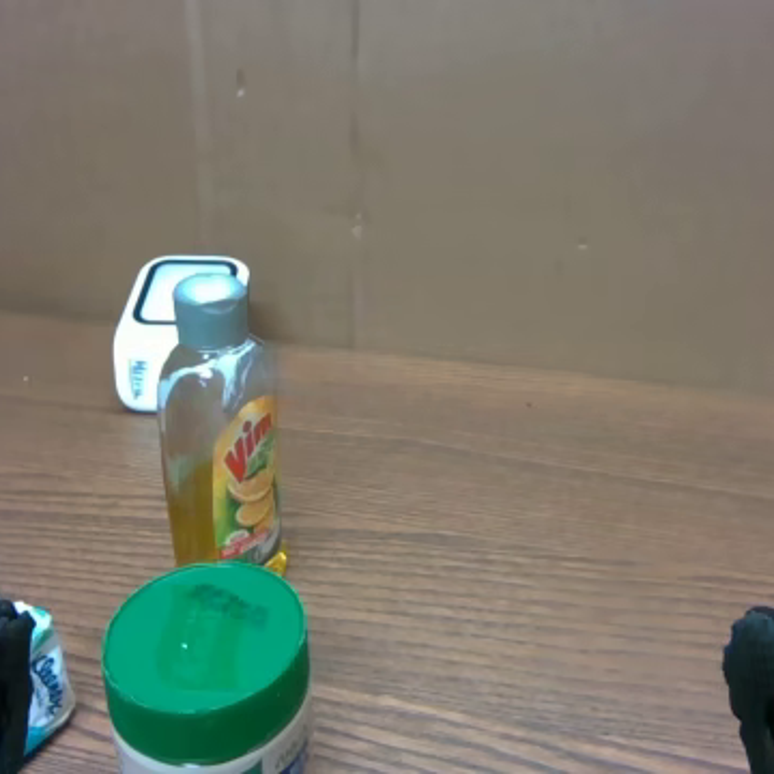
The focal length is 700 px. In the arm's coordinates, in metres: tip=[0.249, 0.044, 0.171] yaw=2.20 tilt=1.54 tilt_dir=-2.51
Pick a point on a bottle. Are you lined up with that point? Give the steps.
Bottle: pixel (218, 400)
Going straight down, the gripper lands: below the picture
Offset right in the picture ≈ -0.077 m
Offset up in the picture ≈ 0.196 m
Picture right, in the arm's axes = (cos(yaw), sin(yaw)) = (cos(2.20), sin(2.20)) = (-0.589, 0.808)
Picture up, in the arm's axes = (-sin(yaw), cos(yaw)) = (-0.808, -0.589)
Move = offset right * picture right + offset up * picture up = -0.077 * (-0.589, 0.808) + 0.196 * (-0.808, -0.589) = (-0.113, -0.178) m
New position = tip + move = (0.249, 0.044) + (-0.113, -0.178) = (0.136, -0.134) m
Length of the move = sqrt((-0.113)^2 + (-0.178)^2) = 0.211 m
Lined up (within 0.02 m)? 0.211 >= 0.02, so no
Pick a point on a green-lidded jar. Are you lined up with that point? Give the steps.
Green-lidded jar: pixel (203, 654)
Going straight down, the gripper lands: below the picture
Offset right in the picture ≈ -0.057 m
Offset up in the picture ≈ 0.086 m
Picture right, in the arm's axes = (cos(yaw), sin(yaw)) = (cos(2.20), sin(2.20)) = (-0.589, 0.808)
Picture up, in the arm's axes = (-sin(yaw), cos(yaw)) = (-0.808, -0.589)
Move = offset right * picture right + offset up * picture up = -0.057 * (-0.589, 0.808) + 0.086 * (-0.808, -0.589) = (-0.036, -0.097) m
New position = tip + move = (0.249, 0.044) + (-0.036, -0.097) = (0.213, -0.053) m
Length of the move = sqrt((-0.036)^2 + (-0.097)^2) = 0.103 m
Lined up (within 0.02 m)? 0.103 >= 0.02, so no
